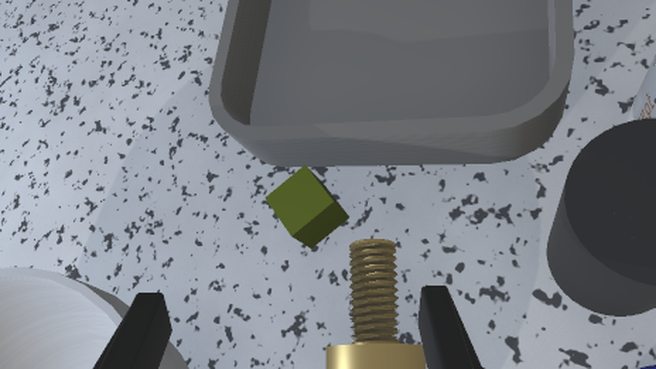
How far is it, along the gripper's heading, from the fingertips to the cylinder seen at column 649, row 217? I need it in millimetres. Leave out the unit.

9

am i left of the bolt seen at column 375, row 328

Yes.

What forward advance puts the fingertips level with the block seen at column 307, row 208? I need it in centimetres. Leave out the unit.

8.4

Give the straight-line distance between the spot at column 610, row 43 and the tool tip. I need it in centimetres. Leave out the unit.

18.9

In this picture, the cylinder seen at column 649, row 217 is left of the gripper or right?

right

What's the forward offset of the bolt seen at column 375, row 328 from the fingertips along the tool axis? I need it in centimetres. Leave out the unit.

3.8

